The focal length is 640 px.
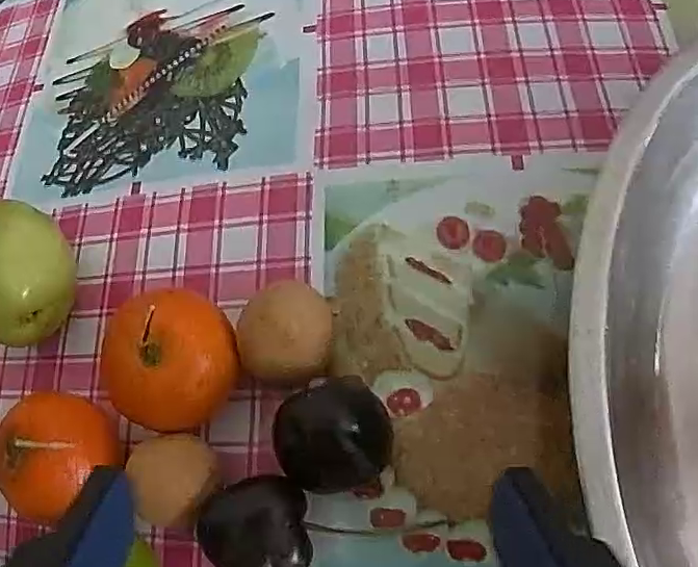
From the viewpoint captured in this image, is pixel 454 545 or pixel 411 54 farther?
pixel 411 54

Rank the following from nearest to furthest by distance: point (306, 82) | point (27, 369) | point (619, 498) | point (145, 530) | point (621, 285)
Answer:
point (619, 498) < point (621, 285) < point (145, 530) < point (27, 369) < point (306, 82)

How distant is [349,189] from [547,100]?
0.071m

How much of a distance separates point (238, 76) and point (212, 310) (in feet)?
0.326

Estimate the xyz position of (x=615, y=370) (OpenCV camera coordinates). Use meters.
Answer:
(0.059, 0.019, 0.131)

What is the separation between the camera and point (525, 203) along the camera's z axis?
0.179 meters

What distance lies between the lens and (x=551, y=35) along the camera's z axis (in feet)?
0.657

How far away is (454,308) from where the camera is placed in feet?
0.564

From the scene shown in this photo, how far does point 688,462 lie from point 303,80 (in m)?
0.168

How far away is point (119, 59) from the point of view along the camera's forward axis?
9.26 inches

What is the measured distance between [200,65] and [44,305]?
4.26 inches

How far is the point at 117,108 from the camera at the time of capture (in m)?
0.225

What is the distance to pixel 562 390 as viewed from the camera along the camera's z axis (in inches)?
6.23

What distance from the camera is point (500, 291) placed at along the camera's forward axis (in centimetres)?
17.1

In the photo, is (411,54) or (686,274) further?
(411,54)

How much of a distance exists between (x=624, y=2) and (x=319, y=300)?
15.7 centimetres

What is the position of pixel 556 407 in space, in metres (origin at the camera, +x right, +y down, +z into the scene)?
(0.054, 0.031, 0.157)

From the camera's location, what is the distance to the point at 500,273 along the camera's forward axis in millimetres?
173

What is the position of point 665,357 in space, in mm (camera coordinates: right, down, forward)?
(83, 18, 151)

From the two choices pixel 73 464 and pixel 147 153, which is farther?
pixel 147 153

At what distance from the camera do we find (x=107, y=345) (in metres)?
0.157

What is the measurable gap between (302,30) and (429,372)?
13.3cm

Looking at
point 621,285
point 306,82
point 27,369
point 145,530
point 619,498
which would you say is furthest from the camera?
point 306,82
